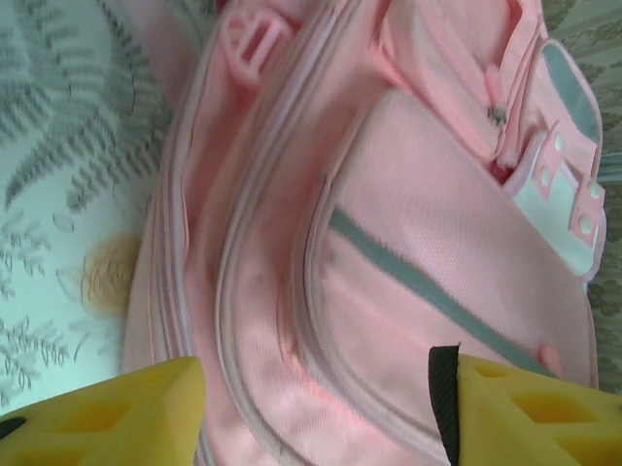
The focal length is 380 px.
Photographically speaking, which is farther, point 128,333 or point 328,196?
point 128,333

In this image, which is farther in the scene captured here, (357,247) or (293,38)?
(293,38)

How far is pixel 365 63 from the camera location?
0.180 metres

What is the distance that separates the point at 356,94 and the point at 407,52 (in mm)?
40

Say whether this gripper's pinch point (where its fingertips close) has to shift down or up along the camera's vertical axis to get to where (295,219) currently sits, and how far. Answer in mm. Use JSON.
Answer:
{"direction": "up", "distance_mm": 40}

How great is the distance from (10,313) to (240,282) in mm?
96

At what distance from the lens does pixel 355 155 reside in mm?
152

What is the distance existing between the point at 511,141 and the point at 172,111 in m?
0.216

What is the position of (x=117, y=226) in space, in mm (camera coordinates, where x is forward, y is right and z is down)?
(176, -92, -3)

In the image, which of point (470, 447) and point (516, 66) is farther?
point (516, 66)

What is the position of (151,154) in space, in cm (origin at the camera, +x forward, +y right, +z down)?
(18.6, -8.1, -3.9)

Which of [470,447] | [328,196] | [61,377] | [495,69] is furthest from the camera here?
[495,69]

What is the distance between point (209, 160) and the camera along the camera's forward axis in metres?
0.155

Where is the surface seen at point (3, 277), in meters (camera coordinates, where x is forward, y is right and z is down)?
(0.149, -0.124, 0.017)

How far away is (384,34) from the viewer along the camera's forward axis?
185mm

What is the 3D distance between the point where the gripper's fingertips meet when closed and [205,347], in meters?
0.066

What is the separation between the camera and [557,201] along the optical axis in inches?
10.58

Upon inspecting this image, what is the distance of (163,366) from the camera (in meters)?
0.083

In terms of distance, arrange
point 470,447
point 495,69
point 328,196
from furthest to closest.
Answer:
point 495,69 → point 328,196 → point 470,447

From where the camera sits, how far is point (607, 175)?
726 millimetres

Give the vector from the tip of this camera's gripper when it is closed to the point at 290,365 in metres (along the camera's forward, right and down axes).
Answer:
(0.051, -0.011, 0.016)

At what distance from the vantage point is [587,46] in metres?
0.493

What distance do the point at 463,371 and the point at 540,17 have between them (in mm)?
305

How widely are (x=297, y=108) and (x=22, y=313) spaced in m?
0.141

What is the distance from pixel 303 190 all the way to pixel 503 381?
97 mm

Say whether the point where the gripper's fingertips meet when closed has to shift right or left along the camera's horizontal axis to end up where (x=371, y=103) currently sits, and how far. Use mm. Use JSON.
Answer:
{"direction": "right", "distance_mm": 24}

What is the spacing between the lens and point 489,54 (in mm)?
244
